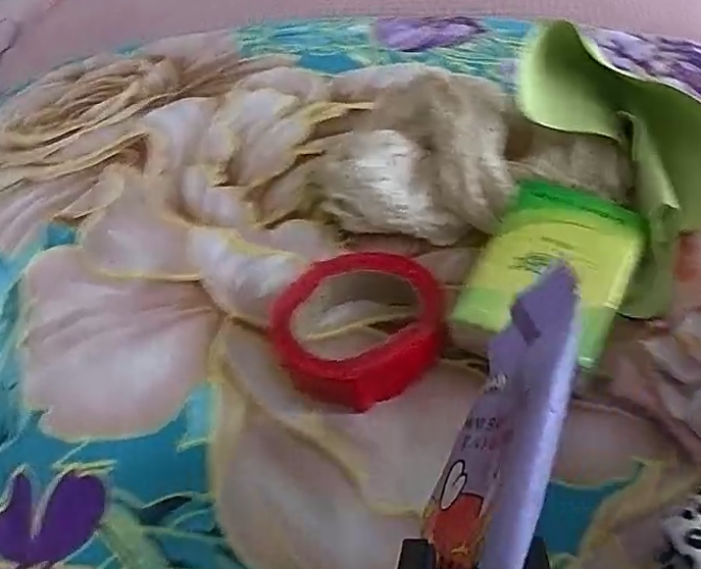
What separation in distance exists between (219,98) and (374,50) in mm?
95

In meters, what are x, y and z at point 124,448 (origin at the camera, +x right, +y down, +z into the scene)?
(-0.076, 0.051, 0.194)

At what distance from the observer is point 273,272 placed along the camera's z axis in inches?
9.33

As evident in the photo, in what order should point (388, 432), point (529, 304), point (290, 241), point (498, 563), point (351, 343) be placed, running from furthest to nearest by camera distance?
point (290, 241) > point (351, 343) > point (388, 432) > point (529, 304) > point (498, 563)

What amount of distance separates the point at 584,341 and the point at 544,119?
0.085 meters

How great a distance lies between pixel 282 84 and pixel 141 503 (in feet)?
0.786

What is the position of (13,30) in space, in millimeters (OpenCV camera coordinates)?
(-398, -307, 612)

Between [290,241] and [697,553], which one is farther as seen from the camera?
[290,241]

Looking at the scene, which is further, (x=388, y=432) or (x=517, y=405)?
(x=388, y=432)

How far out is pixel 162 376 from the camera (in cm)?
21.3

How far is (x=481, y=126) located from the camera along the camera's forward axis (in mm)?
229

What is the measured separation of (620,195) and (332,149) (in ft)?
0.442

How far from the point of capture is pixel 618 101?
210 mm

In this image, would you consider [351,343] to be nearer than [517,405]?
No

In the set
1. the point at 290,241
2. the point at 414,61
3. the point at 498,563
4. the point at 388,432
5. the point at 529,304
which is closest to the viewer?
the point at 498,563

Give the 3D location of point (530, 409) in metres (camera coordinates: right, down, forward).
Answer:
(0.030, 0.021, 0.102)

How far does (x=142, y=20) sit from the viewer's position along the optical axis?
0.495 m

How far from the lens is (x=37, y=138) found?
347 mm

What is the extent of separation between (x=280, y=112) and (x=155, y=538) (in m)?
0.219

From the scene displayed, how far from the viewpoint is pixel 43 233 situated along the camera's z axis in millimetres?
271

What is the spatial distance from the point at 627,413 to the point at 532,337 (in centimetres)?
8.7

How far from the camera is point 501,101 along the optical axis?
232mm

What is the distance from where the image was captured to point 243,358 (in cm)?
21.5
